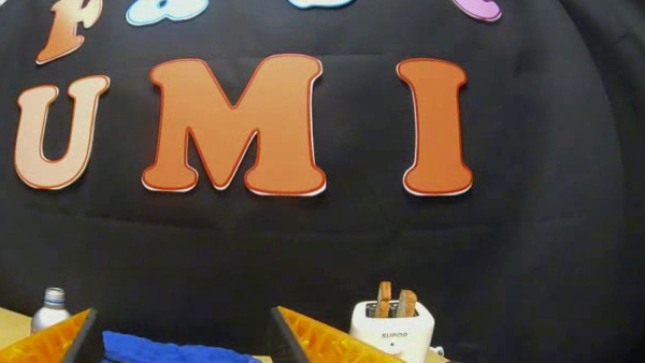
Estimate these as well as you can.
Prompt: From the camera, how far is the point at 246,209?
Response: 64.2 centimeters

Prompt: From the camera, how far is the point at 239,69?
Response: 68.5 centimeters

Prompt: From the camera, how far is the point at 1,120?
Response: 64.2 centimeters

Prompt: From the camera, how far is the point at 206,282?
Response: 62.7 centimeters

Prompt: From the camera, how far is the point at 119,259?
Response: 60.9 centimeters

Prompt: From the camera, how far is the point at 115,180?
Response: 63.2 centimeters

